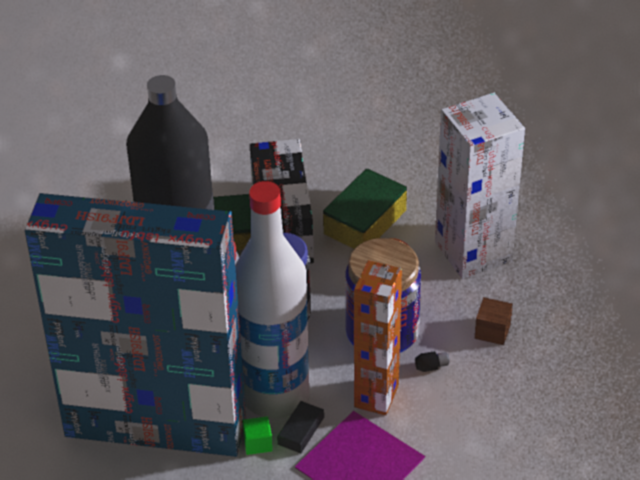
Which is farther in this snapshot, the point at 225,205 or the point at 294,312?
the point at 225,205

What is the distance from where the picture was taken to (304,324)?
1742mm

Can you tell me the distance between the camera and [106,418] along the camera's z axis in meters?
1.764

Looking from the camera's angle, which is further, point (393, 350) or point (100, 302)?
point (393, 350)

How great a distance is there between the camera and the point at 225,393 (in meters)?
1.703

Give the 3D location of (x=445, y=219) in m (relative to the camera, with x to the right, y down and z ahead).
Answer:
(0.147, -0.024, 1.947)

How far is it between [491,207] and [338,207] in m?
0.197

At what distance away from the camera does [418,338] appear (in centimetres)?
189.3

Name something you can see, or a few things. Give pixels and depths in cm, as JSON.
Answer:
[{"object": "plug", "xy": [431, 361], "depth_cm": 184.4}, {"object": "tile", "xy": [360, 454], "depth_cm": 177.2}]

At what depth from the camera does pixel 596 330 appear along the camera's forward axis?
1898 millimetres

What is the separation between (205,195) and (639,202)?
0.566 metres

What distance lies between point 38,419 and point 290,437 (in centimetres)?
27.9

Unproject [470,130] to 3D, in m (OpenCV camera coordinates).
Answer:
(0.165, -0.120, 1.830)

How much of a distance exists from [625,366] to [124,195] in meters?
0.651

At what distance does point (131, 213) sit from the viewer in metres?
1.593

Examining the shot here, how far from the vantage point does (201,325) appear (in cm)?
163.5

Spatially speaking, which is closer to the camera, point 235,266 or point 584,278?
point 235,266

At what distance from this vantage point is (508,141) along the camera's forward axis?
183.4 centimetres
